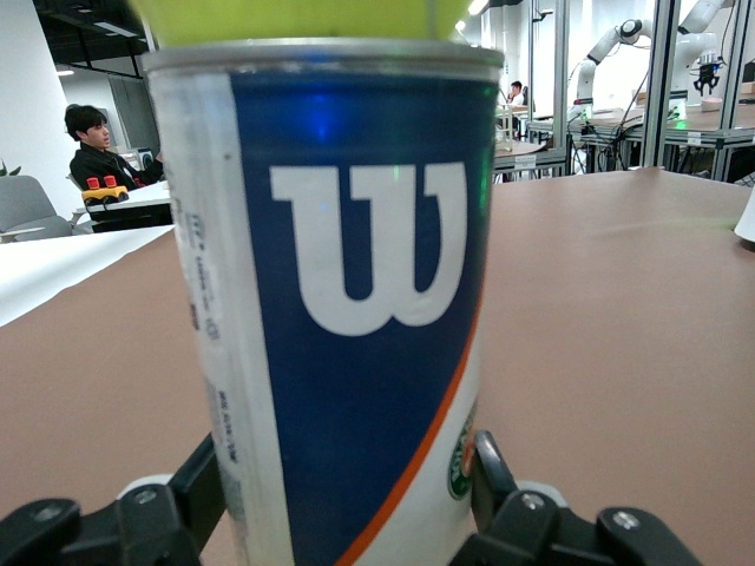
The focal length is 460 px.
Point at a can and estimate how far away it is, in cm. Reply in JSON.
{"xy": [328, 162], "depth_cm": 7.4}
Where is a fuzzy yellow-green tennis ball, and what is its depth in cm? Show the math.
Pixel: (179, 22)
Edge pixels: (149, 22), (454, 22)
Apparent size = 454 - 149 = 305 px
Physical size ≈ 5.5 cm
Depth = focal length · physical size / apparent size = 460 · 5.5 / 305 = 8.3 cm
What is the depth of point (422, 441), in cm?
10.0
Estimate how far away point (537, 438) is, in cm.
28.8
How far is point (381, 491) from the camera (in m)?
0.099
